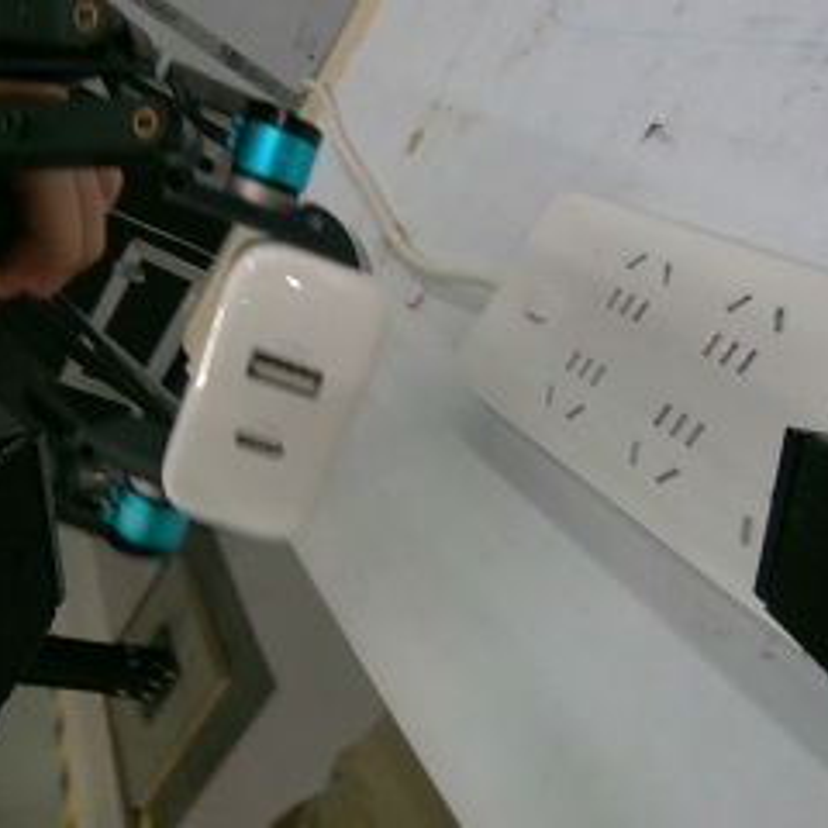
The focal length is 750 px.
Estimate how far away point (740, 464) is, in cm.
20.6
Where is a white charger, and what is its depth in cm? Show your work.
Location: (298, 322)
Edge pixels: (229, 527), (321, 259)
Apparent size = √((321 − 229)² + (527 − 259)²) = 283 px
Real size ≈ 4.9 cm
Depth = focal length × real size ÷ apparent size = 750 × 4.9 ÷ 283 = 13.0 cm
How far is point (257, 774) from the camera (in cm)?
148.6
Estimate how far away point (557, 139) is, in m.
0.345
